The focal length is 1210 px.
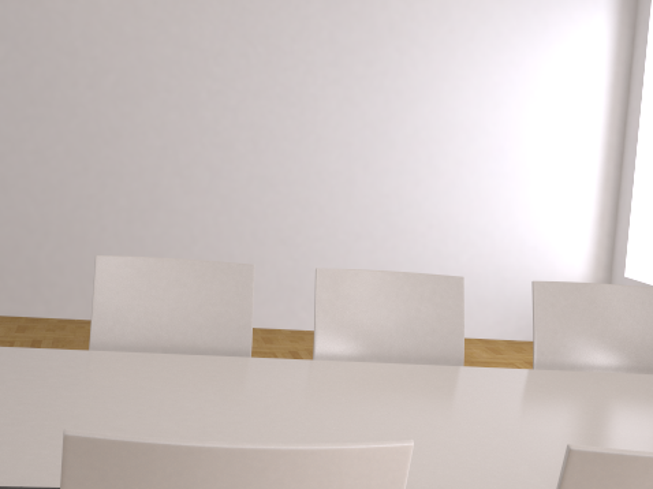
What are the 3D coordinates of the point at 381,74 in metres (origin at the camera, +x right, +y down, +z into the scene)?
(0.37, -1.15, 8.13)

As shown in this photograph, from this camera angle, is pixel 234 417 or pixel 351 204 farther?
pixel 351 204

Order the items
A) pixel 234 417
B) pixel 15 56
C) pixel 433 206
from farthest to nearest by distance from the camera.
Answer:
pixel 433 206, pixel 15 56, pixel 234 417

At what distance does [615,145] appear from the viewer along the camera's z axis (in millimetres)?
8472

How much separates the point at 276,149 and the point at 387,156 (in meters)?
0.76

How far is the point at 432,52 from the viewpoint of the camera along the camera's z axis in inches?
322

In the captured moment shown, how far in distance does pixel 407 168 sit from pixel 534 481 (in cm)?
604

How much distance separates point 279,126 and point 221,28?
74cm

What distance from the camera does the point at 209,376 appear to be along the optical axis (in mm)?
2996

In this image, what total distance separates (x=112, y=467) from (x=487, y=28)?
6990 millimetres

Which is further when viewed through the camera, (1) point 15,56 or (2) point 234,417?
(1) point 15,56

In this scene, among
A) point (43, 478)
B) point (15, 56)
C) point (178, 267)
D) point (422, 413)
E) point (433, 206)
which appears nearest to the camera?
point (43, 478)

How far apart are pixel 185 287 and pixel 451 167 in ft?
15.9

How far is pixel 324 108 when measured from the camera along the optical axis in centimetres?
809

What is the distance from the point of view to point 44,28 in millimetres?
7723

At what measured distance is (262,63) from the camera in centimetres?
799

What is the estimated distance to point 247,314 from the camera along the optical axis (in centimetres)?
364

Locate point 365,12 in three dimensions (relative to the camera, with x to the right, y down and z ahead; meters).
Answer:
(0.26, -1.55, 8.07)

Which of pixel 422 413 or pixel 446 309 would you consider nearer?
pixel 422 413

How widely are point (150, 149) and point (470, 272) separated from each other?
234cm

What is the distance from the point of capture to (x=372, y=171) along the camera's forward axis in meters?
8.19

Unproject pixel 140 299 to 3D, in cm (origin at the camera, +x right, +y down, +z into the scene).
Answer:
(-55, 16, 361)

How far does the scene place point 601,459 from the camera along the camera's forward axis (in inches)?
67.7
